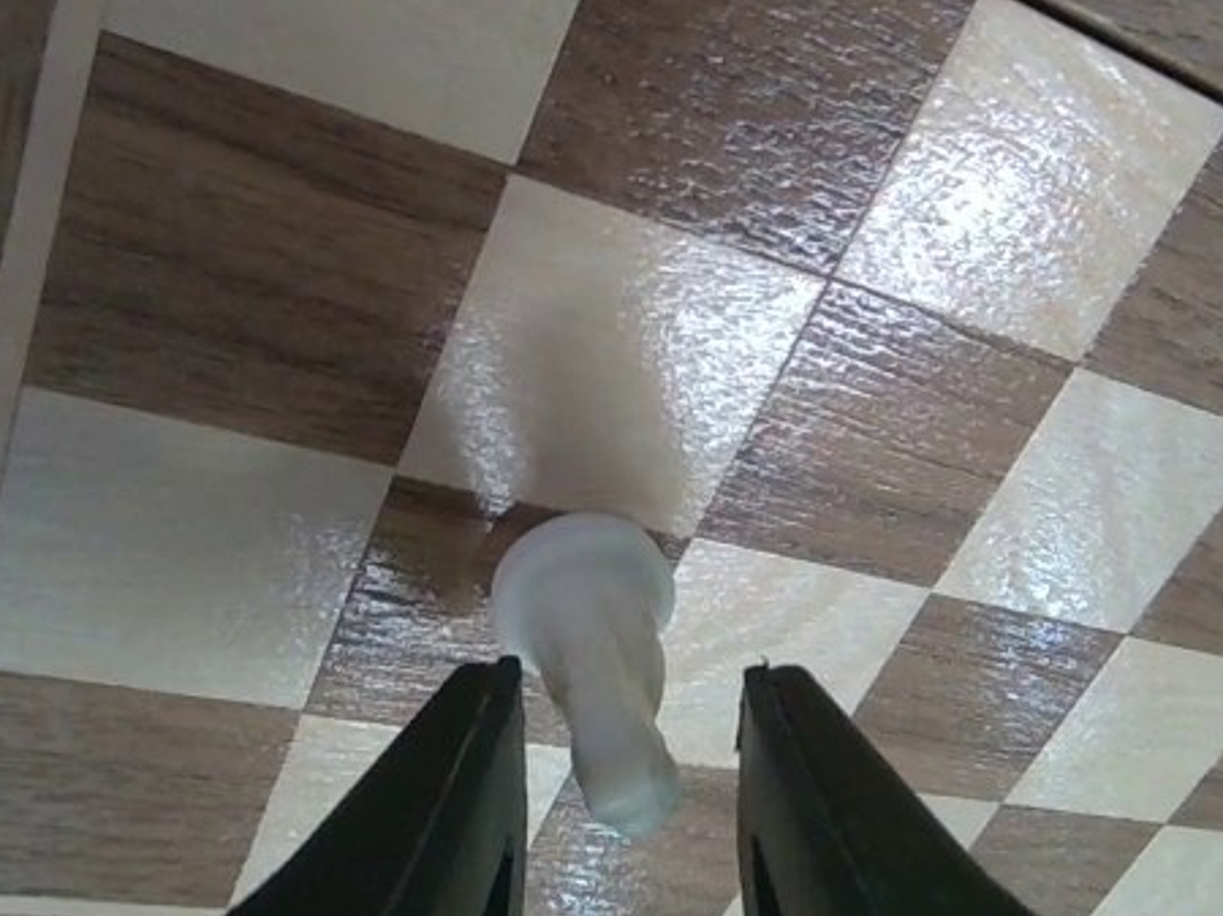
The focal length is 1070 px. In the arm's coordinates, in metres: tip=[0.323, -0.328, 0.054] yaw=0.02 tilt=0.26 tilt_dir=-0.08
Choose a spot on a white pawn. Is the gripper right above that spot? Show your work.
White pawn: at (580, 585)
Where the gripper would land: (636, 728)
Offset right in the image ~ -0.003 m
Offset up in the image ~ 0.009 m
Image right, in the arm's axes = (cos(yaw), sin(yaw)) = (cos(0.02), sin(0.02)) = (1.000, 0.020)
Image up, in the arm's axes = (-sin(yaw), cos(yaw)) = (-0.020, 1.000)
Move = offset right * image right + offset up * image up = -0.003 * (1.000, 0.020) + 0.009 * (-0.020, 1.000) = (-0.003, 0.009) m
New position = tip + move = (0.323, -0.328) + (-0.003, 0.009) = (0.320, -0.319) m
Distance to move = sqrt((-0.003)**2 + 0.009**2) = 0.009 m
Lined up (within 0.02 m)? 0.009 < 0.02, so yes
